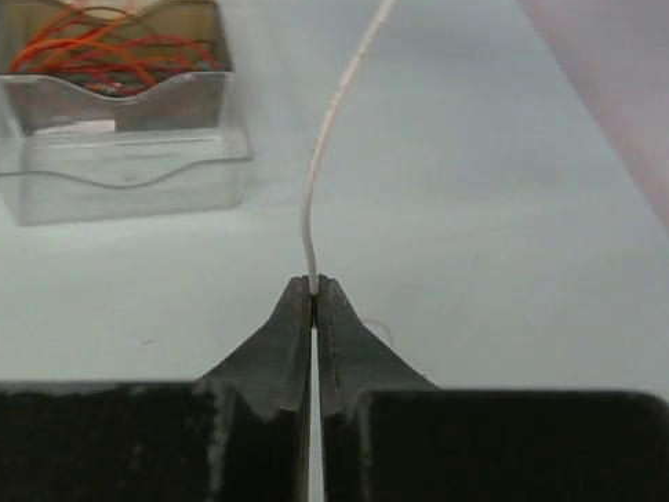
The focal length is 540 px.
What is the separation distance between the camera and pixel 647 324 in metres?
0.446

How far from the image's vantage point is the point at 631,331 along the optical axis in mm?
439

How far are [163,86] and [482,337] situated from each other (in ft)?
0.967

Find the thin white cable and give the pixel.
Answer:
(344, 87)

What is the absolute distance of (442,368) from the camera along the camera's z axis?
0.383 metres

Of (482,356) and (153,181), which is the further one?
(482,356)

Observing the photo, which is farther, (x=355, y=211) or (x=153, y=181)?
(x=355, y=211)

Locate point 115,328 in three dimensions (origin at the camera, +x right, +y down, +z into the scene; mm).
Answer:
(-140, 50, 342)

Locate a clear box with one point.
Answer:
(113, 164)

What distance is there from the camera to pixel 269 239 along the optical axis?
40.1 centimetres

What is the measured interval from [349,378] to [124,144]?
0.382 m

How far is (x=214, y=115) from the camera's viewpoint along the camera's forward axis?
0.421 meters

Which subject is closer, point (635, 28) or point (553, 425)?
point (553, 425)

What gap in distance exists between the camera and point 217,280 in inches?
14.75

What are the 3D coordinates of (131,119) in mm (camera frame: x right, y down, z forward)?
(-155, -101, 403)

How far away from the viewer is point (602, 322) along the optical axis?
1.433 feet

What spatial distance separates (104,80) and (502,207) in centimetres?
33.9

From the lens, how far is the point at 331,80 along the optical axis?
502 mm

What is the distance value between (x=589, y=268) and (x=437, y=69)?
243 mm
